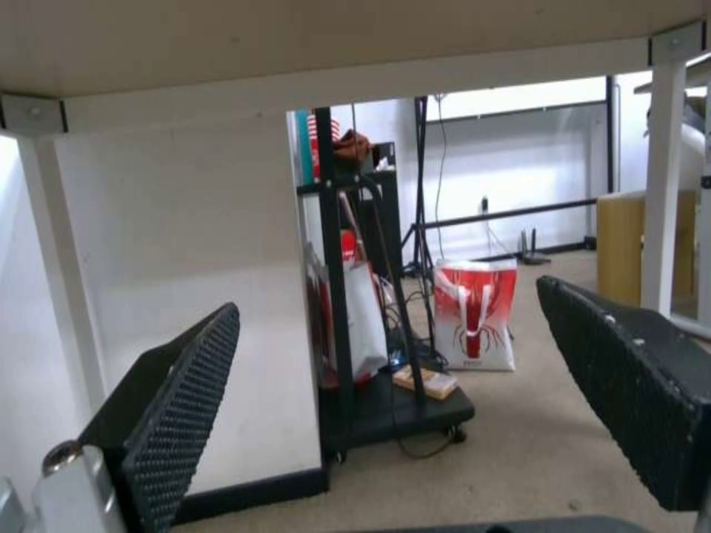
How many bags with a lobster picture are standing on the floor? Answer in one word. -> One
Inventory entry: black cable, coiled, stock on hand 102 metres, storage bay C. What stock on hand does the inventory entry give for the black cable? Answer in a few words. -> 102 metres
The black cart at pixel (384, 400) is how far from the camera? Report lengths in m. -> 1.10 meters, roughly.
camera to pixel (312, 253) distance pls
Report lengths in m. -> It's about 1.14 meters away.
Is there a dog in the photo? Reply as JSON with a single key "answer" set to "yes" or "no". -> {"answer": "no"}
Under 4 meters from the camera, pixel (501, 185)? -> yes
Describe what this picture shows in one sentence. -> Seen from beneath a table between two black textured gripper fingers, a room holds a black wheeled stand with items on it, a red and white bag with a lobster picture on the floor, and white walls behind.
